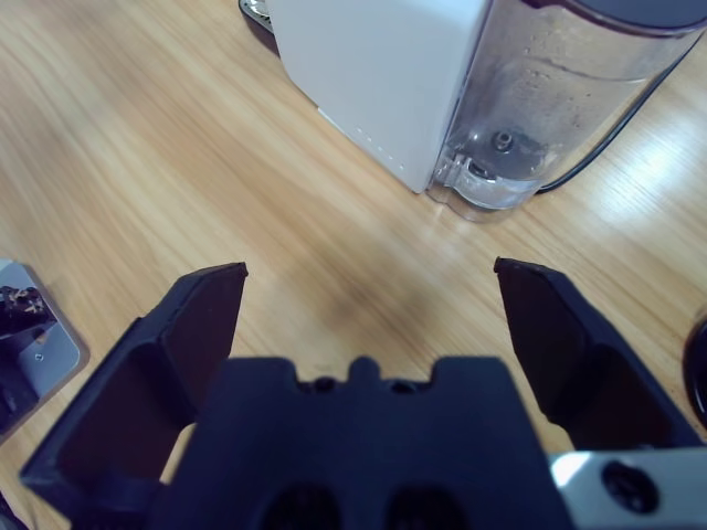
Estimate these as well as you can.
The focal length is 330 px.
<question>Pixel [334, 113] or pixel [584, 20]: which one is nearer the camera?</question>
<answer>Pixel [584, 20].</answer>
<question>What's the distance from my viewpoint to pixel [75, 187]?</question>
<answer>Around 27.8 cm.</answer>
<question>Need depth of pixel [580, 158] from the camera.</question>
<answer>Around 28.2 cm.</answer>
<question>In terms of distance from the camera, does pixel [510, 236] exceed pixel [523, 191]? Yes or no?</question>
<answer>Yes.</answer>
